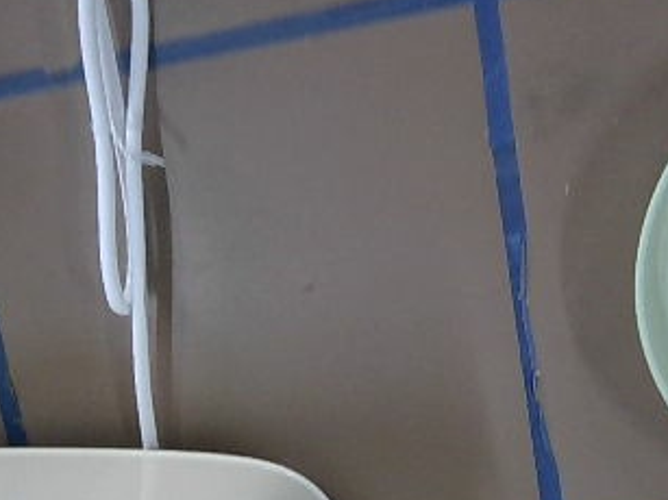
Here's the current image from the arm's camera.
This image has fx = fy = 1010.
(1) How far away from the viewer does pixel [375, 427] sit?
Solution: roughly 452 millimetres
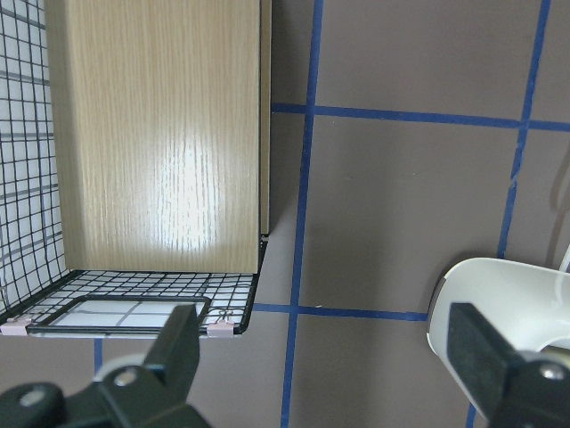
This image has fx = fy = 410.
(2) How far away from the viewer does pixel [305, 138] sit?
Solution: roughly 469 millimetres
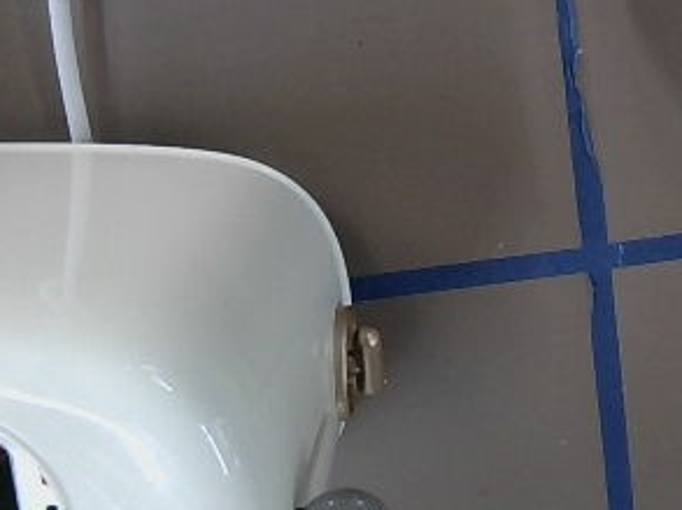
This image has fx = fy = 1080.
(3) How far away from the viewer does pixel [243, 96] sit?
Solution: roughly 381 millimetres
